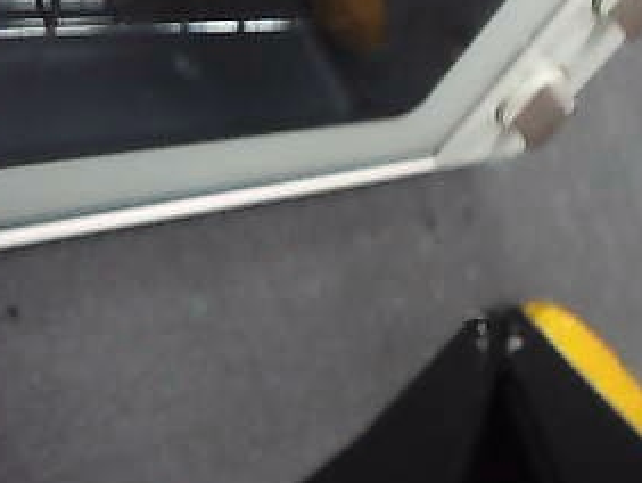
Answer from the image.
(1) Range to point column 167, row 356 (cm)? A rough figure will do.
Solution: 40
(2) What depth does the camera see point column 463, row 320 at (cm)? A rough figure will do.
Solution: 47
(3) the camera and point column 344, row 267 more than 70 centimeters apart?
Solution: Nope.
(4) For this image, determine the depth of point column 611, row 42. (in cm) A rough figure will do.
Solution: 43
